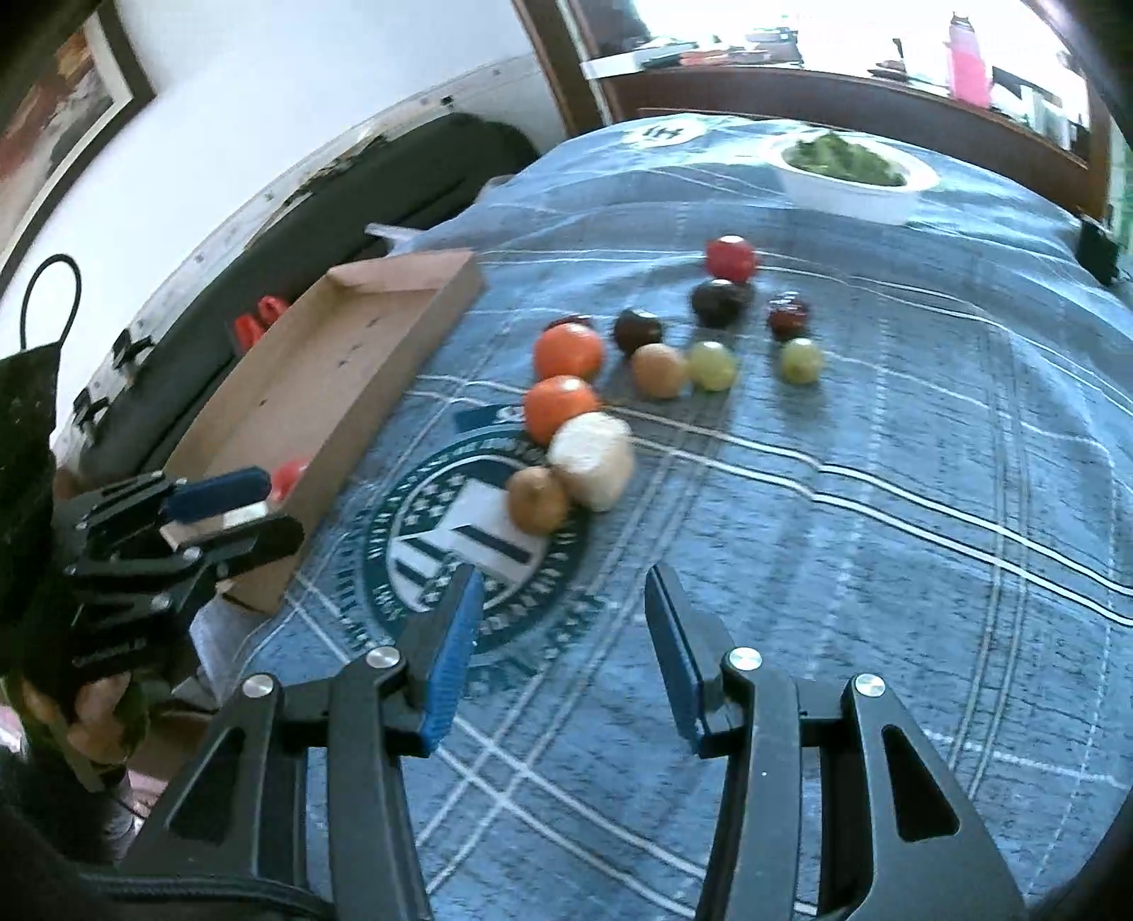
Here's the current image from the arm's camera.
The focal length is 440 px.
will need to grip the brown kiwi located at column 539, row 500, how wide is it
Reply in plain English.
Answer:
About 25 millimeters across.
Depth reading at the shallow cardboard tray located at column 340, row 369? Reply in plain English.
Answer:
It's roughly 318 millimeters from the lens.
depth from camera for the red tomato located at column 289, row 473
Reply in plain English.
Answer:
Maybe 223 millimeters.
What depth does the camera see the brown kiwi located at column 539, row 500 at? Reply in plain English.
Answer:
169 millimeters.
